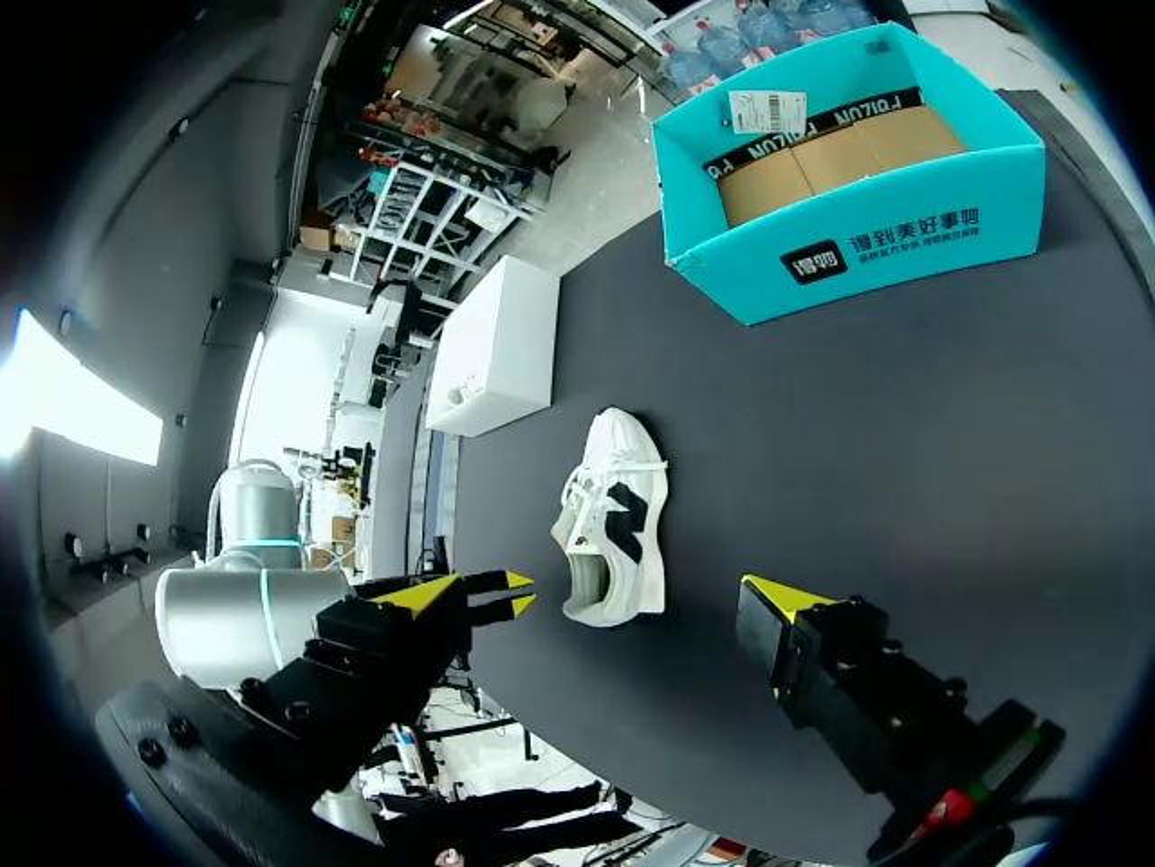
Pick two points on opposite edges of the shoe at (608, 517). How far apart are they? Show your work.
True span ≈ 12.1 cm
Opposite edges: (560, 516), (658, 519)
Span in pixels = √((658 − 560)² + (519 − 516)²) = 98 px
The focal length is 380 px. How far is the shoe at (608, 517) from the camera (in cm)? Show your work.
Distance = focal length × true span ÷ span in pixels = 380 × 12.1 ÷ 98 = 46.9 cm
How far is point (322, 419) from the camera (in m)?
3.602
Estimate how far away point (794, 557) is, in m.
0.343
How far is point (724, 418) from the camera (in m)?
0.436
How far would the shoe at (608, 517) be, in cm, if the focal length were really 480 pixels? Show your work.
Distance = focal length × true span ÷ span in pixels = 480 × 12.1 ÷ 98 = 59.3 cm
